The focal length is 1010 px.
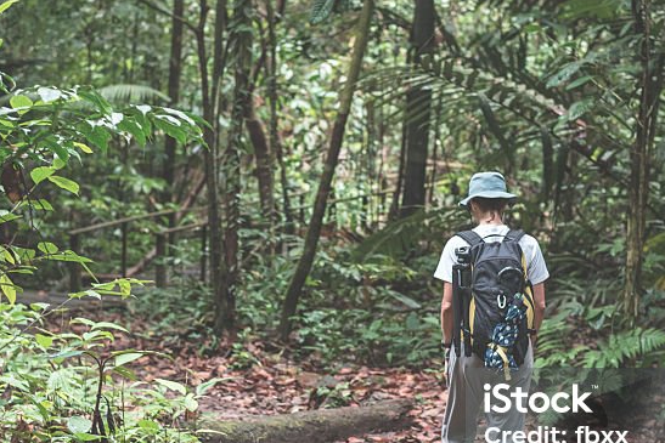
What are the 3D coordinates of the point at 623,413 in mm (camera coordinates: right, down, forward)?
(2112, 1395, 7262)

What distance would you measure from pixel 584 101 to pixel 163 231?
5.74 m

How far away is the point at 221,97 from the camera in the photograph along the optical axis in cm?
1018

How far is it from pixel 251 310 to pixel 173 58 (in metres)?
4.30

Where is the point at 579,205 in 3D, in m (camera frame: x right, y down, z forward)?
(2.57, -0.16, 10.54)

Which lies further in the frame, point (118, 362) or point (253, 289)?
point (253, 289)

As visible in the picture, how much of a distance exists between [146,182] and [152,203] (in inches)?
67.0

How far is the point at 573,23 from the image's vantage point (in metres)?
9.13

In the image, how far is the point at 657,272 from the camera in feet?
26.8

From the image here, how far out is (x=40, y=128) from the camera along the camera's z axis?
132 inches

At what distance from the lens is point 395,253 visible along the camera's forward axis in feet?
32.3

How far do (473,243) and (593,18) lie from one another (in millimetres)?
4028

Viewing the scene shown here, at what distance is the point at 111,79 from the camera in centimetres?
1458

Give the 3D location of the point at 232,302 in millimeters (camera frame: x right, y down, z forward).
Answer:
(-916, 750, 9281)

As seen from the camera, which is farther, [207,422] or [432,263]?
[432,263]

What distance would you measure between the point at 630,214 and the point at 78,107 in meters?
4.81

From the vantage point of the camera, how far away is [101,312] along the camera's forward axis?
10257 mm

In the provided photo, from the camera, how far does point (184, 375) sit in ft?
26.3

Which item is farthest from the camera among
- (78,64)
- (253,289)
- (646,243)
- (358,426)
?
(78,64)

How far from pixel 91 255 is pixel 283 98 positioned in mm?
4298

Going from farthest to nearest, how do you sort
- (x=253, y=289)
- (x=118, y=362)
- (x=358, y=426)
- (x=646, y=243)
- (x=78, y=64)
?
1. (x=78, y=64)
2. (x=253, y=289)
3. (x=646, y=243)
4. (x=358, y=426)
5. (x=118, y=362)

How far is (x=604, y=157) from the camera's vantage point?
9.98 m

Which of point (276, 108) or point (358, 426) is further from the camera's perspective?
point (276, 108)
